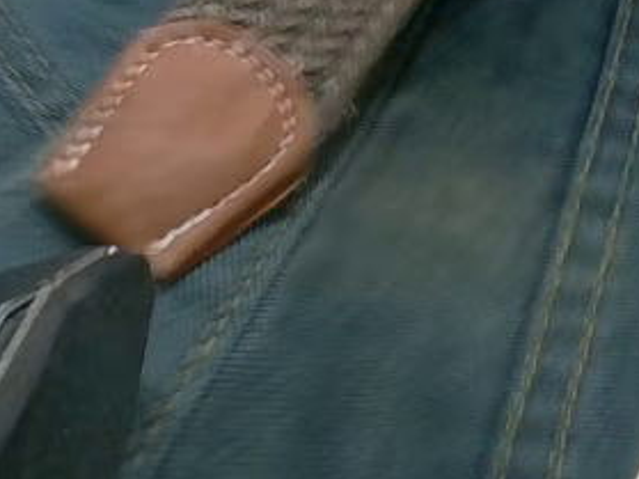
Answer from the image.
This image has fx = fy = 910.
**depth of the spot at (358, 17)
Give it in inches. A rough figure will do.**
Approximately 6 inches.

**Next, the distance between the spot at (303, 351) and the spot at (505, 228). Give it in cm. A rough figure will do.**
About 5 centimetres.

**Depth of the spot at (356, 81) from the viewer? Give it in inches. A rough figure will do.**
It's 6 inches away.

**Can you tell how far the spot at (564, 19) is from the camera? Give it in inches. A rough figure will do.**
Estimated at 7 inches.

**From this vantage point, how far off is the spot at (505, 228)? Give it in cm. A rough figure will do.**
I'd say 16 centimetres.

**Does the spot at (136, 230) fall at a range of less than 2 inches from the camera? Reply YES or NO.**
NO

